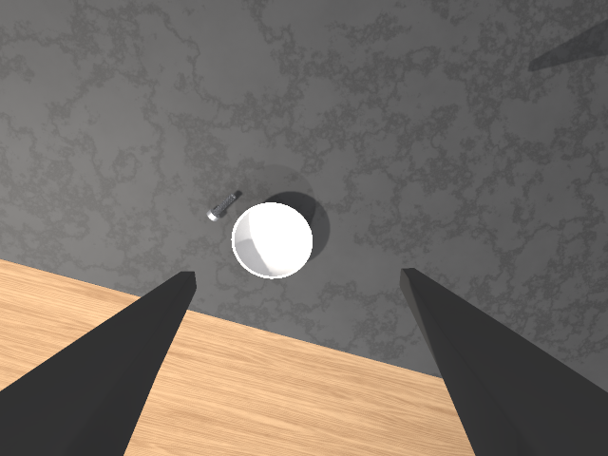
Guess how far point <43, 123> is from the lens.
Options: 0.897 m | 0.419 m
0.419 m
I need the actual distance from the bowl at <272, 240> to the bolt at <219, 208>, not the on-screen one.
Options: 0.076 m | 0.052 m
0.076 m
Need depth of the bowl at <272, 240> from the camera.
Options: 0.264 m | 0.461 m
0.461 m
